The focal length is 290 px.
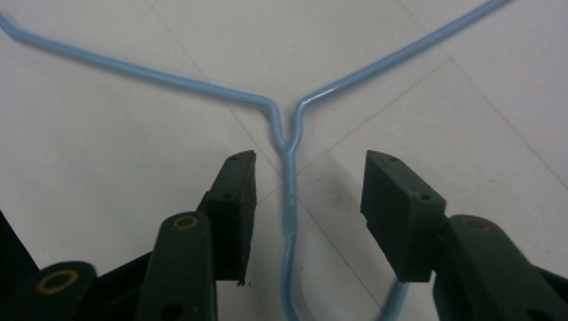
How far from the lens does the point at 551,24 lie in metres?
0.129

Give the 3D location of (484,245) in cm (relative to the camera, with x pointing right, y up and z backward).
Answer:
(4.2, -1.8, -6.1)

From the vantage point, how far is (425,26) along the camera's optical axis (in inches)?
5.16

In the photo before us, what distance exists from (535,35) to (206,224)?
160 mm

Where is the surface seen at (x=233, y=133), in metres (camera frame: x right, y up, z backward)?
(-0.022, 0.012, -0.129)

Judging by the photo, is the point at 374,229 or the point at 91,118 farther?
the point at 91,118

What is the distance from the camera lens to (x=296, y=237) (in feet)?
0.406

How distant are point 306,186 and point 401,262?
0.057m

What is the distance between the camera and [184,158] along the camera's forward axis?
12.9 centimetres

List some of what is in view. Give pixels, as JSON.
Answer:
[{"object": "blue hanger", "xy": [288, 174]}]

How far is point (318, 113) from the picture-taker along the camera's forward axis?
0.422 feet

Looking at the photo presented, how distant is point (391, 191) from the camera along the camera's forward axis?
0.080m

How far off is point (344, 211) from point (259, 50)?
3.23 inches

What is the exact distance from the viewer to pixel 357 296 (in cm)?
12.0

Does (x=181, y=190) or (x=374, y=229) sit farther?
(x=181, y=190)

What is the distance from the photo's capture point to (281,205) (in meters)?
0.125

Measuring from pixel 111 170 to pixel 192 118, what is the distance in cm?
4.3
